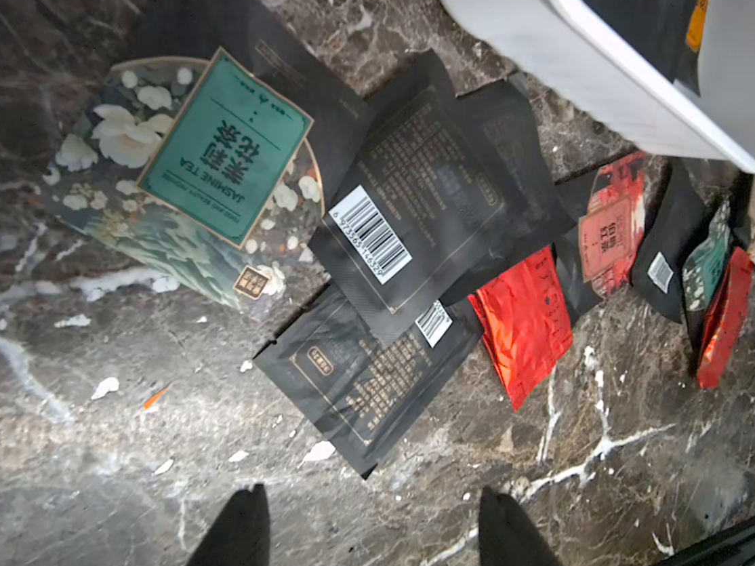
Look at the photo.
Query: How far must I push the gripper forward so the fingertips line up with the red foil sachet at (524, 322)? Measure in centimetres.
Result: ~12.9 cm
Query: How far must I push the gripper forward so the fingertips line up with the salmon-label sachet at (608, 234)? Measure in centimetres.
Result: ~18.6 cm
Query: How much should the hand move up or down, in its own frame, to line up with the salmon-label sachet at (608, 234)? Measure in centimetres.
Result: 2.5 cm down
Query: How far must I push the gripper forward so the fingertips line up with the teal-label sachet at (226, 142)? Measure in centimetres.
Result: ~8.7 cm
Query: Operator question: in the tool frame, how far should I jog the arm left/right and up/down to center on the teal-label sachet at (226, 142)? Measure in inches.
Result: 2.0 in left and 2.0 in up
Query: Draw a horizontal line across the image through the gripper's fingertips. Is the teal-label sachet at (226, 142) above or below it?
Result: above
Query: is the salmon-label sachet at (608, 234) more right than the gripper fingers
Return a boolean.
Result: true
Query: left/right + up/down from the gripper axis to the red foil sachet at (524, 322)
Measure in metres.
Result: 0.071 m right and 0.044 m down
